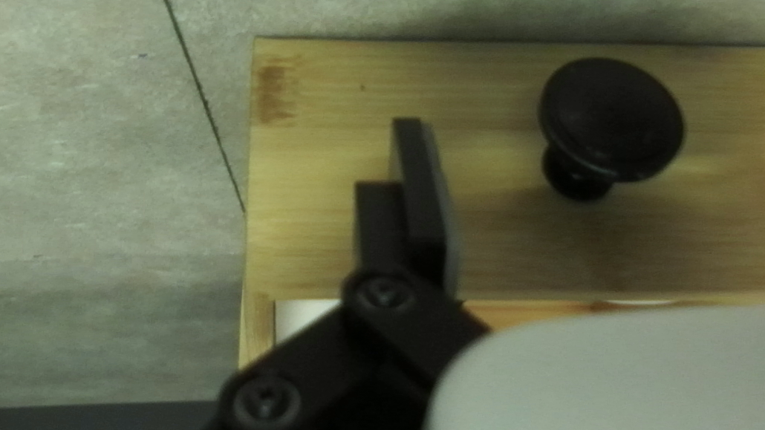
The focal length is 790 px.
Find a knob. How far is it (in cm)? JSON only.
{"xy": [613, 119], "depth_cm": 16.6}
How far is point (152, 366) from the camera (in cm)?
50.9
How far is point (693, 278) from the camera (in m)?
0.170
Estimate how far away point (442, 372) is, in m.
0.092
